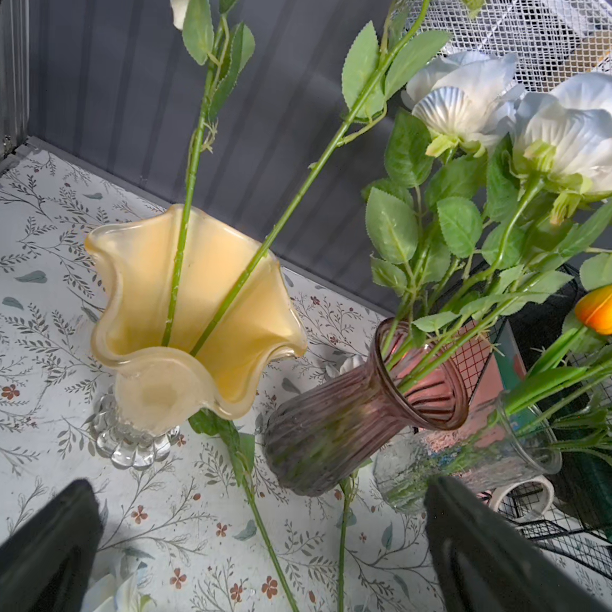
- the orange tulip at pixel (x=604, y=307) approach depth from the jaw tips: 21 centimeters
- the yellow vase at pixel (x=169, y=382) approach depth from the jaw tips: 10 centimeters
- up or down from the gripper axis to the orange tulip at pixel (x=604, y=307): Down
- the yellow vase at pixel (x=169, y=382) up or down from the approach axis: Down
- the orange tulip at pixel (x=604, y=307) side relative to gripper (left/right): Right
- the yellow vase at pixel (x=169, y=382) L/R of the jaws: Left
